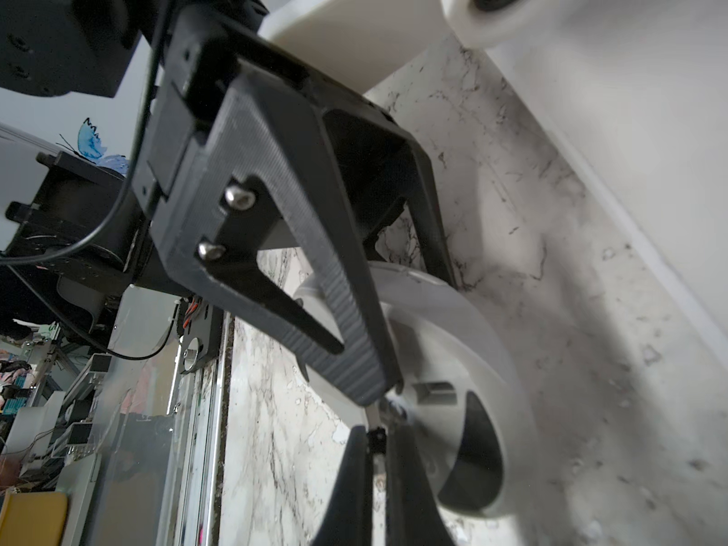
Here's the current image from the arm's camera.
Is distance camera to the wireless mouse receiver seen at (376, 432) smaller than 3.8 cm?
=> No
